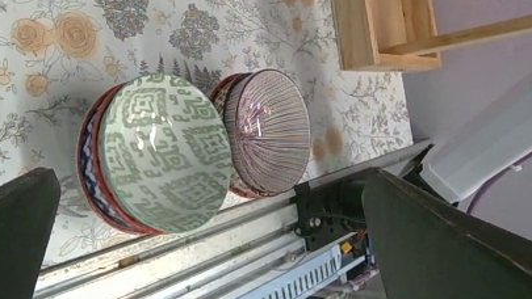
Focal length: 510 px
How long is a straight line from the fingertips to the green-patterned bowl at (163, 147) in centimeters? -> Roughly 27.9 centimeters
